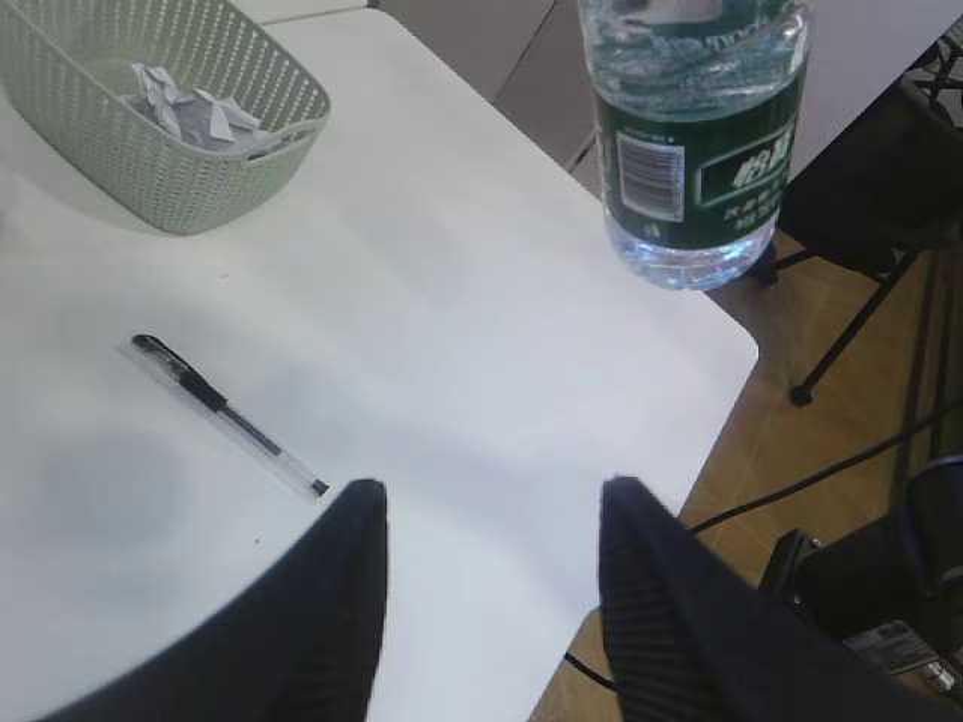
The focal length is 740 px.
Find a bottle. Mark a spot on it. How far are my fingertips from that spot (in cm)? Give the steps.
Where the fingertips would meet: pixel (495, 532), depth ≈ 12.0 cm
Bottle: pixel (697, 78), depth ≈ 18.6 cm
Forward = object depth − fingertip depth = 18.6 − 12.0 = 6.6 cm
Right of the fingertips ≈ 5.1 cm
Down from the fingertips ≈ -9.6 cm
Straight-line distance = √(forward² + right² + down²) = √(6.6² + 5.1² + (-9.6)²) = 12.7 cm
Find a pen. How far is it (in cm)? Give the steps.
Pixel: (152, 346)
Edges: (138, 335), (321, 494)
Size in pixels = √((321 − 138)² + (494 − 335)²) = 242 px
True size ≈ 14.8 cm
Distance from the camera = focal length × true size ÷ size in pixels = 740 × 14.8 ÷ 242 = 45.3 cm
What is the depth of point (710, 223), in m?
0.22
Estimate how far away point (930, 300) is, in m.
2.92
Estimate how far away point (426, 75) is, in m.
0.82
